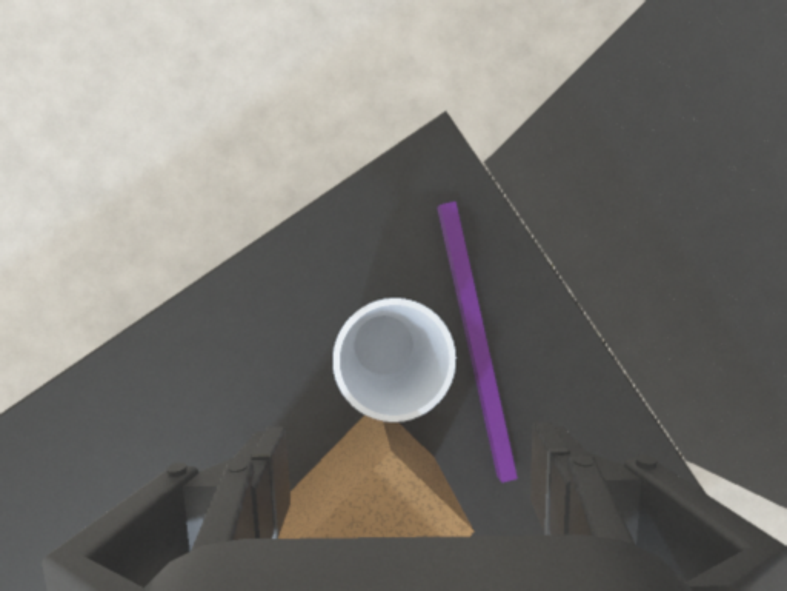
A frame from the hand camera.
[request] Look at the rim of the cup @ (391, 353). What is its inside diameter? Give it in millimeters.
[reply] 48
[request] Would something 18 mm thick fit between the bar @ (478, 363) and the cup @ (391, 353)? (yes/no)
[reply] yes
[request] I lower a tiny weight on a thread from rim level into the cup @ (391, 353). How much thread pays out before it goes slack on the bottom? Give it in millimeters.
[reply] 73
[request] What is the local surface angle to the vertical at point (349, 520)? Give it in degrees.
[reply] 90
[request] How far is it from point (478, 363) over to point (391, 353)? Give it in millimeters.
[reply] 50
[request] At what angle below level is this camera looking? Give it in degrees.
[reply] 85
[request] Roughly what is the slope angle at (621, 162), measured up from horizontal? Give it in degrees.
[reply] 90
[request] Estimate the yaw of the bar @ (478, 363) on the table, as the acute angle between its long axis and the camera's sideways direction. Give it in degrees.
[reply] 77
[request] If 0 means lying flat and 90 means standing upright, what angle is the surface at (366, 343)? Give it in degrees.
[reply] 0
